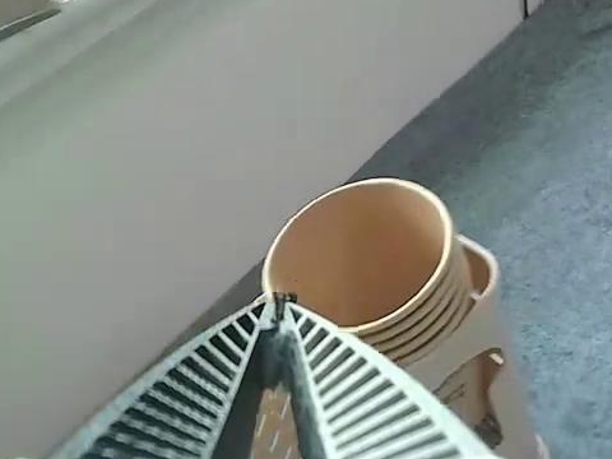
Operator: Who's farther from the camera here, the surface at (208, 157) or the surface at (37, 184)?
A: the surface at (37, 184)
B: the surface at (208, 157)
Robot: B
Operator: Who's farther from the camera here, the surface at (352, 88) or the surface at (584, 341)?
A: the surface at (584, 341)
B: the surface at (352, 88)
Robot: B
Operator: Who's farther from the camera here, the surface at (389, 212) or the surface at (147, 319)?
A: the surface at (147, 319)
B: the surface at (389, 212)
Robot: A
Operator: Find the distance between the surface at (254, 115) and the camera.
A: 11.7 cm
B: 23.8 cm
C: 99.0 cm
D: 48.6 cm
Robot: D
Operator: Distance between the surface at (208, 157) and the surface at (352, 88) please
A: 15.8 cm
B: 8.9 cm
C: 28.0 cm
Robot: A
